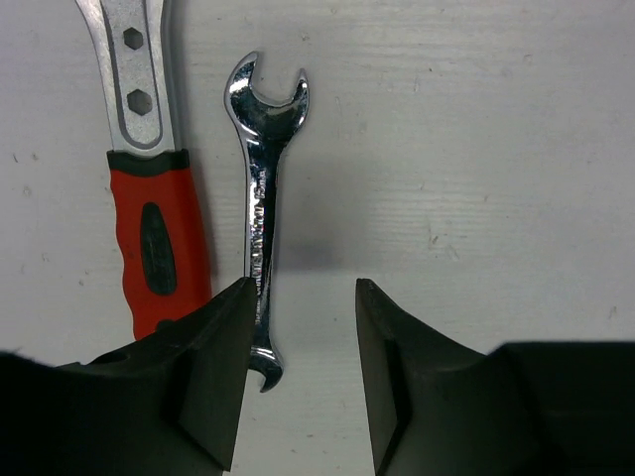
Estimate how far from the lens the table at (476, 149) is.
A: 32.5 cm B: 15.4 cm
B
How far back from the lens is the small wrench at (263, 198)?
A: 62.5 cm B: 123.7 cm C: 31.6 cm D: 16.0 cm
D
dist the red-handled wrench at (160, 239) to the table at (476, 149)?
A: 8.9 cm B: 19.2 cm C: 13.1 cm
C
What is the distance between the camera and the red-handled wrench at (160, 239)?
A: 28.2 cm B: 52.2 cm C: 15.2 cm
C
